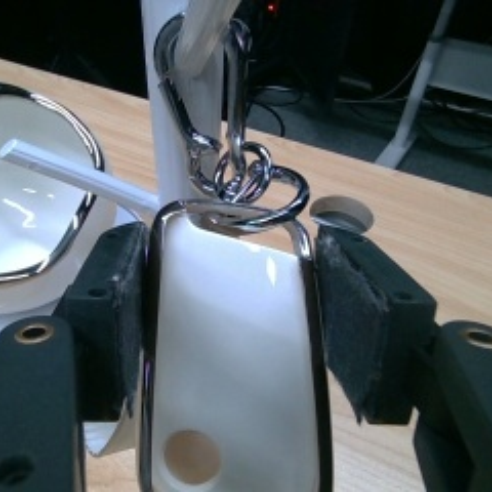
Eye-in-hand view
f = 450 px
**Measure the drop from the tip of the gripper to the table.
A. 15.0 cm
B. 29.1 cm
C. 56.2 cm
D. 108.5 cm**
A

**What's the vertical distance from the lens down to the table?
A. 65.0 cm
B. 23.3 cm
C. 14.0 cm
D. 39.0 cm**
B

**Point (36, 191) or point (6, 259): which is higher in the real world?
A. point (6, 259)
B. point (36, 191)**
B

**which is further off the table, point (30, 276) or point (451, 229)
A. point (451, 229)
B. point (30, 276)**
B

